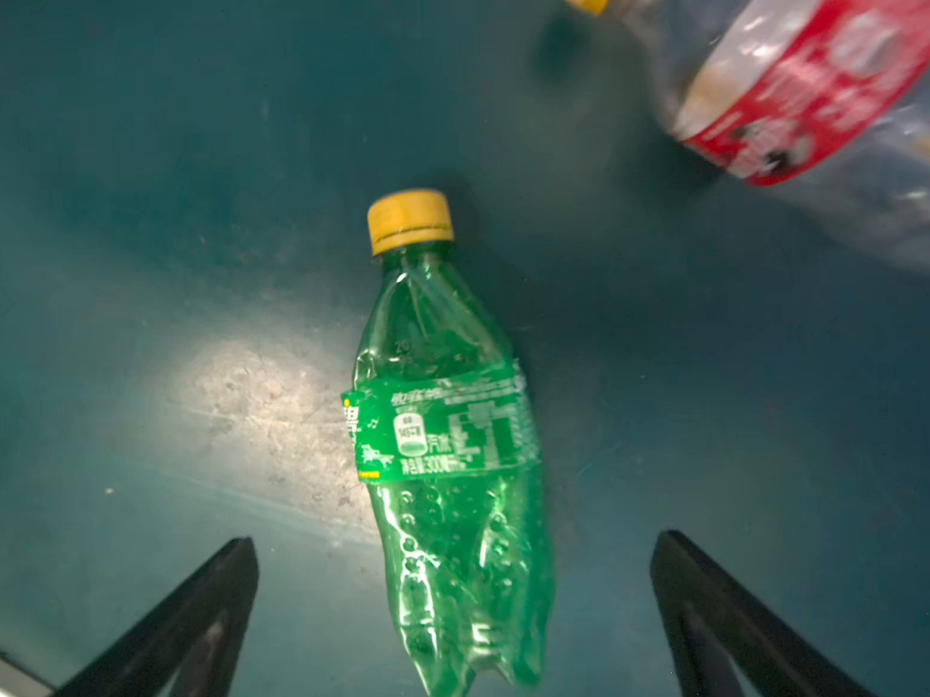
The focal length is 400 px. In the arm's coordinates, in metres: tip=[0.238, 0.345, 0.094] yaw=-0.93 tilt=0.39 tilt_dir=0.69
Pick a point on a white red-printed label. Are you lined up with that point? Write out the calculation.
White red-printed label: pixel (865, 46)
Going straight down, the gripper lands at: (442, 479)
Error right in the picture ≈ 0.106 m
Error up in the picture ≈ 0.115 m
Picture right, in the arm's axes = (cos(yaw), sin(yaw)) = (cos(-0.93), sin(-0.93)) = (0.598, -0.802)
Picture up, in the arm's axes = (-sin(yaw), cos(yaw)) = (0.802, 0.598)
Move = error right · picture right + error up · picture up = 0.106 · (0.598, -0.802) + 0.115 · (0.802, 0.598) = (0.156, -0.016) m
Target = tip + move = (0.238, 0.345) + (0.156, -0.016) = (0.394, 0.329) m
Distance to move = √(0.156² + (-0.016)²) = 0.157 m
Lined up (within 0.02 m)? 0.157 ≥ 0.02, so no
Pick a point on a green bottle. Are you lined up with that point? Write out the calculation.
Green bottle: pixel (437, 407)
Going straight down, the gripper lands at: (442, 479)
Error right in the picture ≈ -0.001 m
Error up in the picture ≈ 0.023 m
Picture right, in the arm's axes = (cos(yaw), sin(yaw)) = (cos(-0.93), sin(-0.93)) = (0.598, -0.802)
Picture up, in the arm's axes = (-sin(yaw), cos(yaw)) = (0.802, 0.598)
Move = error right · picture right + error up · picture up = -0.001 · (0.598, -0.802) + 0.023 · (0.802, 0.598) = (0.018, 0.015) m
Target = tip + move = (0.238, 0.345) + (0.018, 0.015) = (0.256, 0.360) m
Distance to move = √(0.018² + 0.015²) = 0.023 m
Lined up (within 0.02 m)? 0.023 ≥ 0.02, so no
